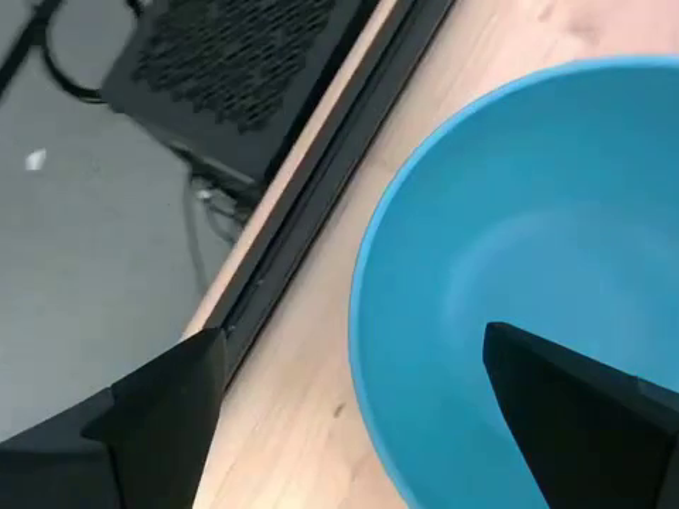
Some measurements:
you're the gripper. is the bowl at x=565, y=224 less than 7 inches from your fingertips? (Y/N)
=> Y
